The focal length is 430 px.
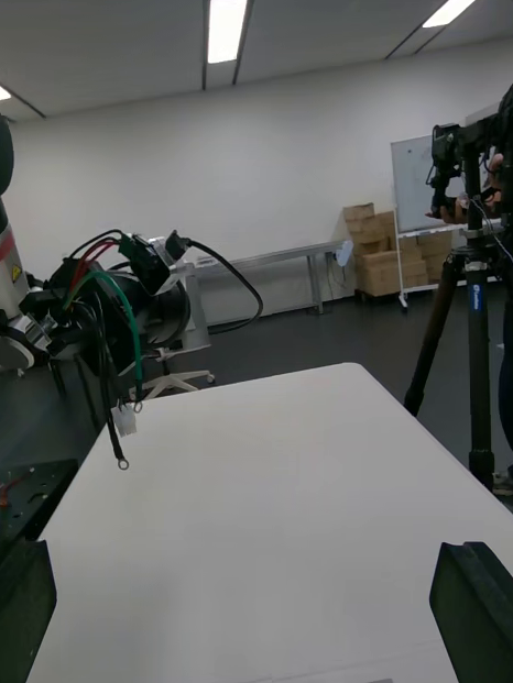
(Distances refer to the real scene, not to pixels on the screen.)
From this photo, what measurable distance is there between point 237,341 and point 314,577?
4053 mm

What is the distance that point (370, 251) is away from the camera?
195.48 inches

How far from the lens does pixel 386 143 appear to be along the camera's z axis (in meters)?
4.939

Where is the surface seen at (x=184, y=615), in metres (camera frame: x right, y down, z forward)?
(-0.086, 0.329, 0.510)

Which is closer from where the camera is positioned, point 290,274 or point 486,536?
point 486,536

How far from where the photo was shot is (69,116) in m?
4.624

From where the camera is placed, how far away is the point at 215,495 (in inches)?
29.30

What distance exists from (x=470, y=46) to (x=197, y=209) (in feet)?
11.469

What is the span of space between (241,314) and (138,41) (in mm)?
2809

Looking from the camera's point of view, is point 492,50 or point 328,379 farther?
point 492,50

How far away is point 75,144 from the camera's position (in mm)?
4682

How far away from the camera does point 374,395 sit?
1024 mm

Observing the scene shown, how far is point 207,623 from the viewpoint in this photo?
1.622 feet

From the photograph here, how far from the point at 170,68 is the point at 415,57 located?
8.979 feet

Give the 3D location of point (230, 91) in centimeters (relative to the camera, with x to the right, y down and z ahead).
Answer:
(-28.2, -272.8, 470.4)

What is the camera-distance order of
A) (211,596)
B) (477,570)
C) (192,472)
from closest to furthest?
(477,570), (211,596), (192,472)

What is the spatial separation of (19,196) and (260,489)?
16.890 feet

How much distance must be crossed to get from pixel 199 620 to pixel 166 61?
14.644 feet

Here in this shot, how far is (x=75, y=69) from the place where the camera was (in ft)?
12.135

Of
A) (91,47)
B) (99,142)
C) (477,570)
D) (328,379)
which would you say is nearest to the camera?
(477,570)

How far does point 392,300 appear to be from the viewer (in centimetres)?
508.6

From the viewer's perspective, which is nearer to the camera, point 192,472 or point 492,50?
point 192,472

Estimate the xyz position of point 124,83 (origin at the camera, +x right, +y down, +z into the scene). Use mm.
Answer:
(-1274, -2510, 4151)
